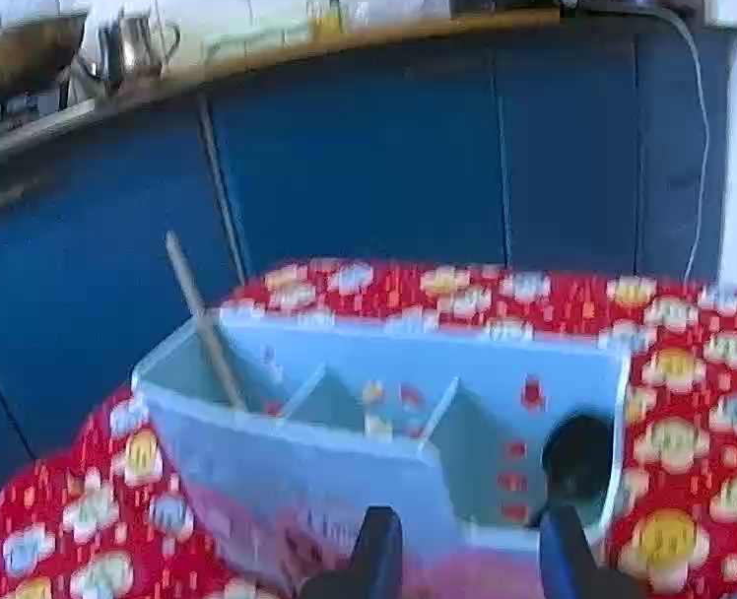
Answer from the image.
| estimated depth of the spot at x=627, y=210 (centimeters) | 119.7 |
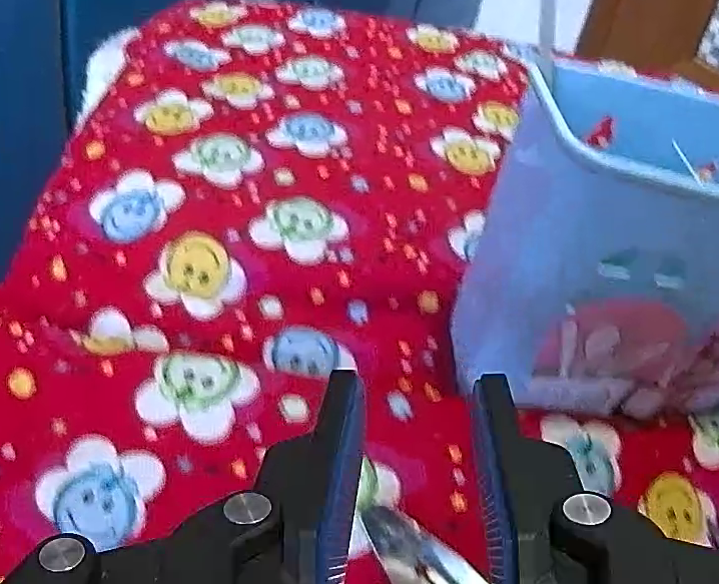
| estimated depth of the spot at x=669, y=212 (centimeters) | 15.2 |
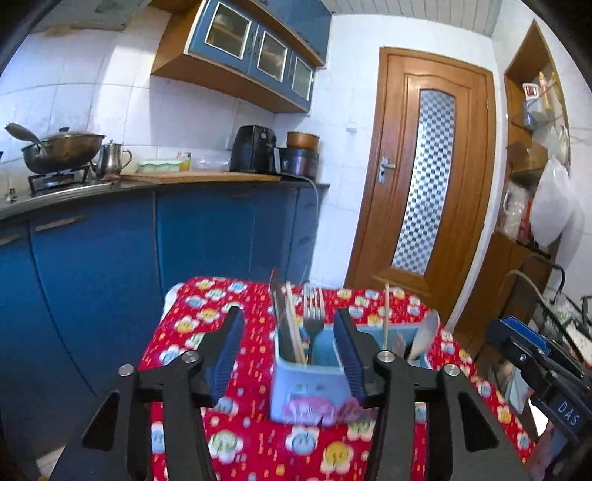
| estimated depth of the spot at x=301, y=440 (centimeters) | 19.0 |
